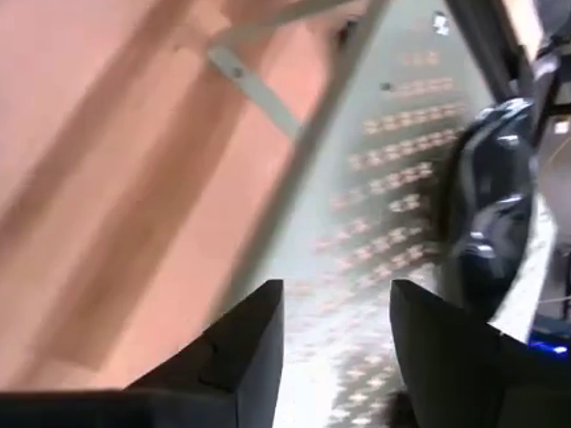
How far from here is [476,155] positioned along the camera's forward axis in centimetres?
16.1

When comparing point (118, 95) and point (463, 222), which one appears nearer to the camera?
point (463, 222)

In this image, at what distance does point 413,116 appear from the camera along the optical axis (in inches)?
6.71

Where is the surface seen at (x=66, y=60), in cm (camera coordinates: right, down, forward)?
(-11.2, -7.9, 22.4)

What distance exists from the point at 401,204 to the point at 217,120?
0.515 feet

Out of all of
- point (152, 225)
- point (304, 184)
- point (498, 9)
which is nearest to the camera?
point (304, 184)

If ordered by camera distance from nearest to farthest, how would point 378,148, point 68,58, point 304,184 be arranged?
point 304,184 < point 378,148 < point 68,58

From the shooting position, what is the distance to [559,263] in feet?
10.33

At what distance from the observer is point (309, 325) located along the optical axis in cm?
14.2

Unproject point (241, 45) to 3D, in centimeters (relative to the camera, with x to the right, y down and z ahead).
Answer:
(-2.9, -11.3, 29.0)

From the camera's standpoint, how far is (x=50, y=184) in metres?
0.22

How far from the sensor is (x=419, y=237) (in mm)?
182

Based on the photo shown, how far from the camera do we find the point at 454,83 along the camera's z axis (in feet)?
0.62

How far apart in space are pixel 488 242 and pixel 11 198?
223 millimetres

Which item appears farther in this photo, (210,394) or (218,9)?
(218,9)

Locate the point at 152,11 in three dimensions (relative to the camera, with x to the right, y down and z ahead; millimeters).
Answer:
(-76, -116, 250)

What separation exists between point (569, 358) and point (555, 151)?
4.719 ft

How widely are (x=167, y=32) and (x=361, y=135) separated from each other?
6.46 inches

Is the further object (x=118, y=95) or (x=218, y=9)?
(x=218, y=9)

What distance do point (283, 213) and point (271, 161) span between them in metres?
0.19

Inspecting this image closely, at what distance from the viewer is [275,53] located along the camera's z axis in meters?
0.31

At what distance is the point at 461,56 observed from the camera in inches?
7.51

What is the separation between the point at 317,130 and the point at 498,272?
0.11 m
